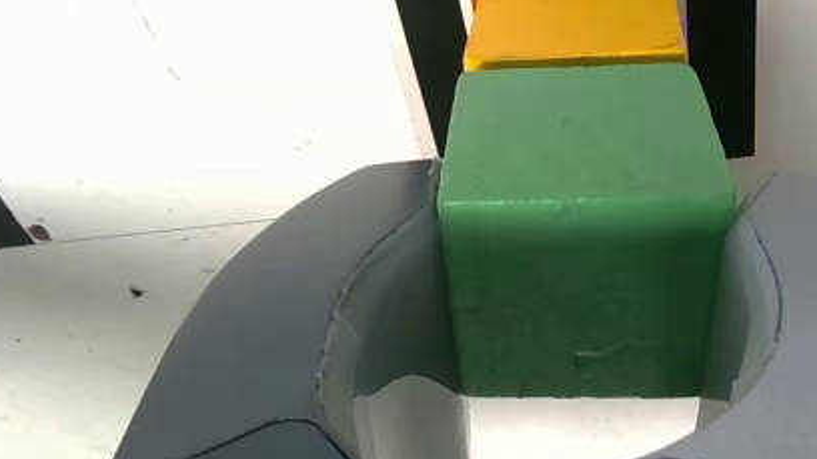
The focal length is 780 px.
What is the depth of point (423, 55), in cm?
23.3
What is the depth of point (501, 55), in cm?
14.3
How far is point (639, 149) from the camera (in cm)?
10.5
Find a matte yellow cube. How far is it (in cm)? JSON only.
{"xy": [593, 19], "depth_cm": 14.9}
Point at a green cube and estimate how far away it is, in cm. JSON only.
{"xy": [587, 199], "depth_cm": 9.8}
